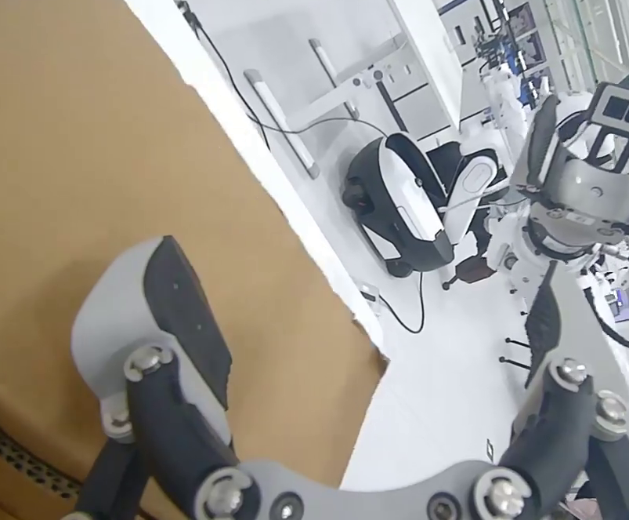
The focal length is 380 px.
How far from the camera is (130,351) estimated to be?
0.089 m

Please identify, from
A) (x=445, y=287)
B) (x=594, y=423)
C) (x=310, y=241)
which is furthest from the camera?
(x=445, y=287)

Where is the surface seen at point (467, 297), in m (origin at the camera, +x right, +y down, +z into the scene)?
(1.225, 0.305, 2.885)

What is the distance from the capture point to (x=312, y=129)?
5.946 ft

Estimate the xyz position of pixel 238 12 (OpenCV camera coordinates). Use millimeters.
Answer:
(-344, -1105, 1661)

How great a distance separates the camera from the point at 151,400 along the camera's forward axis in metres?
0.078

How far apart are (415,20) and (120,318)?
1.532 m

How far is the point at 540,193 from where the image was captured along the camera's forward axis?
0.251 meters

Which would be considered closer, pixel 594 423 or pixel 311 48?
pixel 594 423

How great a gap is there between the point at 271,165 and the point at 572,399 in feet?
1.456

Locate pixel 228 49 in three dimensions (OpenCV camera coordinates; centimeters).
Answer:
(-35.6, -86.9, 154.6)

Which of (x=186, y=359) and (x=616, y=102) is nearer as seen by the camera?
(x=186, y=359)

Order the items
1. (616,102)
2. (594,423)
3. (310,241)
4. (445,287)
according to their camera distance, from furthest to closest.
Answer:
(445,287) → (310,241) → (616,102) → (594,423)

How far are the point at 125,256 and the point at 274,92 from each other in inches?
70.40

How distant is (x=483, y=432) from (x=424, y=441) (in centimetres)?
81.0

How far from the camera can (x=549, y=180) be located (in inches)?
9.76

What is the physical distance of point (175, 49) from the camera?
0.399m

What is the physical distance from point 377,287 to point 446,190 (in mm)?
636

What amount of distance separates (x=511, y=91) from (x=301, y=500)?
168.6 cm

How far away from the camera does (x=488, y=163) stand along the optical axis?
1571 mm

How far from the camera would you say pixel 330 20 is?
7.816 ft

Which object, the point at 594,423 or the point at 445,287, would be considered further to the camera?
the point at 445,287

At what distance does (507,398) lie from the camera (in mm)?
2966
